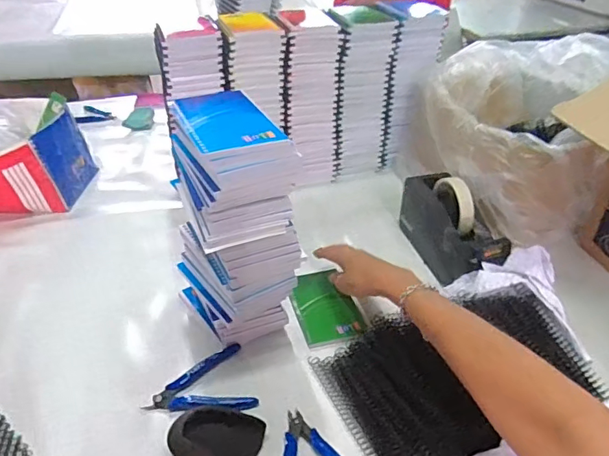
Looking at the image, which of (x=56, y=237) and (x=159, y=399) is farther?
(x=56, y=237)

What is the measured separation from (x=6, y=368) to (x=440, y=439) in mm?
458

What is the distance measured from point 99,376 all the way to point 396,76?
64.1 centimetres

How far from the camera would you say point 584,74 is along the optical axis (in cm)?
78.8

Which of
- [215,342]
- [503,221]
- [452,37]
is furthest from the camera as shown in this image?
[452,37]

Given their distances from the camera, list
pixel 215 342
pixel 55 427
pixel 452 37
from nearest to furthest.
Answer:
1. pixel 55 427
2. pixel 215 342
3. pixel 452 37

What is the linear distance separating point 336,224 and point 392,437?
1.327 feet

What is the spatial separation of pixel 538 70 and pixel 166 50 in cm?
63.0

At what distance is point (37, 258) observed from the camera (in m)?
0.699

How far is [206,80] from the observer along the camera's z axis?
0.735 m

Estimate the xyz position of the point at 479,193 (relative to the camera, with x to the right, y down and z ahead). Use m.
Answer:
(0.257, -0.050, 0.722)

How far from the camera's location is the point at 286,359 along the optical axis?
1.918 ft

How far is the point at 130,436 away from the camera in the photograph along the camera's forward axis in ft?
1.650

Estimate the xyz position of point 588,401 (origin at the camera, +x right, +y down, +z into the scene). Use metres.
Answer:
(0.195, 0.119, 0.337)

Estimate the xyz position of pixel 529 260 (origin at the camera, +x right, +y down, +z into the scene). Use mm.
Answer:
(272, 39, 595)

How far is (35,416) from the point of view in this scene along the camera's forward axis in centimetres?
50.9

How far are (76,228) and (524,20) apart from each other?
2.403 meters

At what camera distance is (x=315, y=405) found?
531 millimetres

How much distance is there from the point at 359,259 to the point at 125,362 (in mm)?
299

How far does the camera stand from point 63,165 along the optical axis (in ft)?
2.653

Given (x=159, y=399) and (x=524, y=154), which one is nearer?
(x=159, y=399)

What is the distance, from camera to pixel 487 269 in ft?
1.991

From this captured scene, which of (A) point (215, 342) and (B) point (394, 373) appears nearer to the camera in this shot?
(B) point (394, 373)
